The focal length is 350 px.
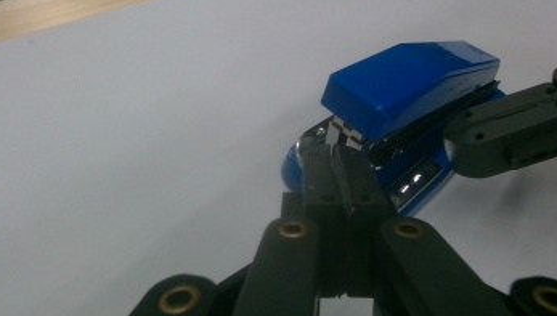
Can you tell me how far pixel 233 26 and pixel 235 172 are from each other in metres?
0.124

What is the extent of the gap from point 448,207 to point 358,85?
0.079 meters

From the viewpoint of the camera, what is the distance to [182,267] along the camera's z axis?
0.427 ft

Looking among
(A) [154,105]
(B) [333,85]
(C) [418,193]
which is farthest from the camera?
(A) [154,105]

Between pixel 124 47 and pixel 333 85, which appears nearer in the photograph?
pixel 333 85

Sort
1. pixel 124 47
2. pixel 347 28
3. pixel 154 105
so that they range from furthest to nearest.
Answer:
pixel 347 28 → pixel 124 47 → pixel 154 105

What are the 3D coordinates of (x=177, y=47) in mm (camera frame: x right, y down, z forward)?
(-62, -69, 218)

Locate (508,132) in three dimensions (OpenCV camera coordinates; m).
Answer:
(0.077, -0.009, 0.112)

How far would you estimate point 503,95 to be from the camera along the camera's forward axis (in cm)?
18.9

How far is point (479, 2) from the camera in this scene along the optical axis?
0.931 ft

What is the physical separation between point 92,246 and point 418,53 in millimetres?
142

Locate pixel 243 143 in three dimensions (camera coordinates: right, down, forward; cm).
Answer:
(-1.7, -0.7, 17.0)

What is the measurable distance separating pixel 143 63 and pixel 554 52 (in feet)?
0.925

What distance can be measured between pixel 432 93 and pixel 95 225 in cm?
13.6

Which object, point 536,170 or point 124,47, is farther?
point 124,47

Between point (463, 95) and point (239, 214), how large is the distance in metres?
0.112

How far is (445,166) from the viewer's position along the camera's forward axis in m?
0.151

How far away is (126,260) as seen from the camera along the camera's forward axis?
131 millimetres

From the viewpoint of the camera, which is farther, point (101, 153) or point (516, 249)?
point (101, 153)

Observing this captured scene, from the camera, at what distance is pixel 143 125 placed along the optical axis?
0.571 feet

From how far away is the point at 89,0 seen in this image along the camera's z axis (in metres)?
0.291

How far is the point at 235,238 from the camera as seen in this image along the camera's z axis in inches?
5.44

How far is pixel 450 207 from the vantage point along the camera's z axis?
0.494ft
